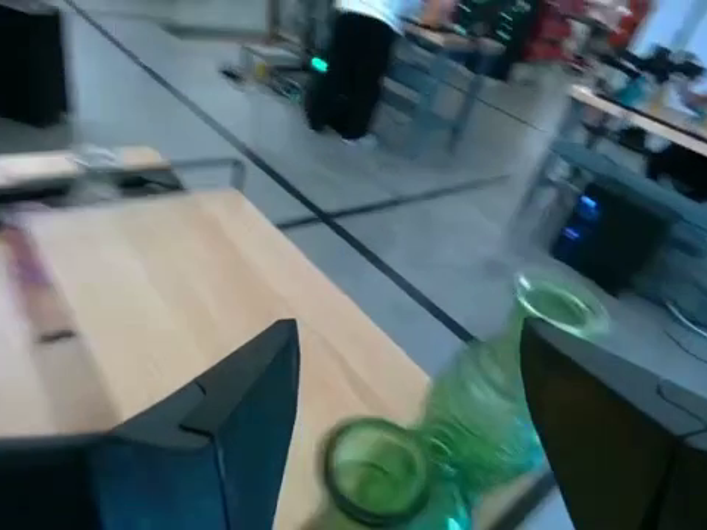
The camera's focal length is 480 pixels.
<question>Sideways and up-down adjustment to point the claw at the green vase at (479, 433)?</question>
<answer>5.2 centimetres right and 11.4 centimetres down.</answer>
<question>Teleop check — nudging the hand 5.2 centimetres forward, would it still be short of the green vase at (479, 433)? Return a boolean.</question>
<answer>True</answer>
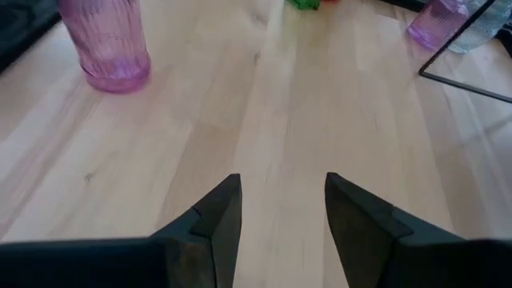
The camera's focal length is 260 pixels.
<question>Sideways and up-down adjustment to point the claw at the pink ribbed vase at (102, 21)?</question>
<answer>13.4 centimetres left and 7.5 centimetres up.</answer>
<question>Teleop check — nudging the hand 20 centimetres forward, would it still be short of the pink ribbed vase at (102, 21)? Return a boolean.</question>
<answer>False</answer>
